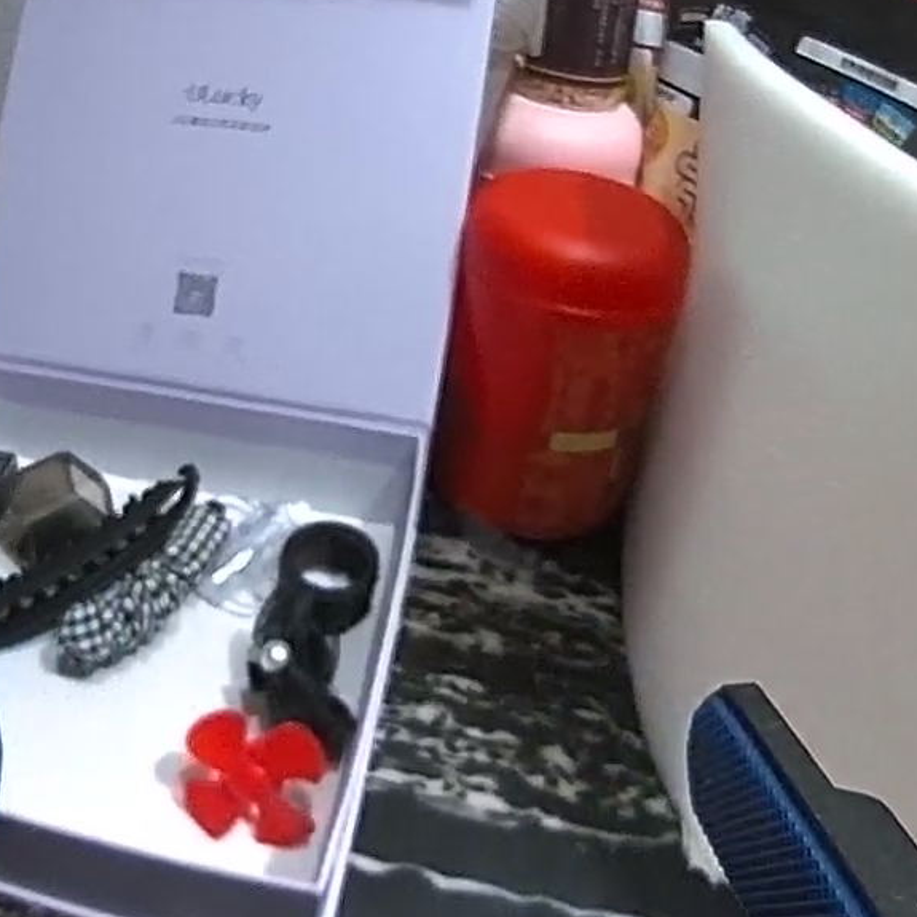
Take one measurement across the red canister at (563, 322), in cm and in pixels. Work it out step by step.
Actual size ≈ 16.6 cm
Opposite edges: (528, 538), (588, 176)
Size in the image = √((588 - 528)² + (538 - 176)²) = 367 px
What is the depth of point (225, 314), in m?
0.428
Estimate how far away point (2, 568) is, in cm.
41.4
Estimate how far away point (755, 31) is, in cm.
40.2
